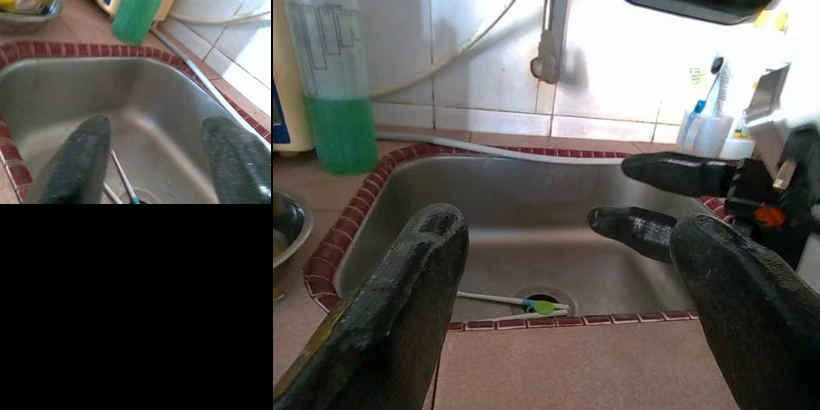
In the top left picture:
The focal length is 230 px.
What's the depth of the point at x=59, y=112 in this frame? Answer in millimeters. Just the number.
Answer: 326
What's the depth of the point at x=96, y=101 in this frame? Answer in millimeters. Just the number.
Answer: 368
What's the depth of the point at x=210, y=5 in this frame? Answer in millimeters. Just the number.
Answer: 432
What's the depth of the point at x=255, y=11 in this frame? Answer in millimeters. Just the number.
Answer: 377
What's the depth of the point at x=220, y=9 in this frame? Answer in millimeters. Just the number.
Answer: 421
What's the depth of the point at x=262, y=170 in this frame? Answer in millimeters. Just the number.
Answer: 60
